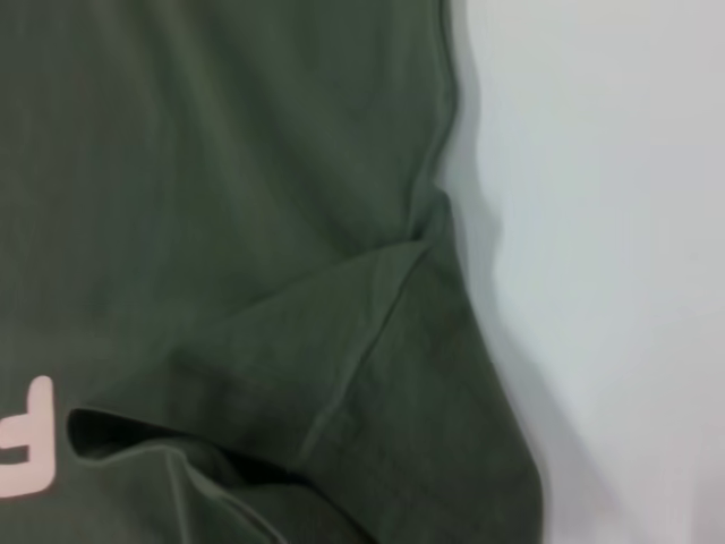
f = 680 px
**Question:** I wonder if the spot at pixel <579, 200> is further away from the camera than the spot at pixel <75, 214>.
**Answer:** nope

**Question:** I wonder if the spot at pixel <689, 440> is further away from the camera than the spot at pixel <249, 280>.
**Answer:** nope

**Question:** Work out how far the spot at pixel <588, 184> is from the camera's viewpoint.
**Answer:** approximately 23.7 centimeters

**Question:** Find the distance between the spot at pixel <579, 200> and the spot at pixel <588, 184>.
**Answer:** approximately 0.6 centimeters

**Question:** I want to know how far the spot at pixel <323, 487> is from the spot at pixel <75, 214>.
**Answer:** approximately 16.5 centimeters

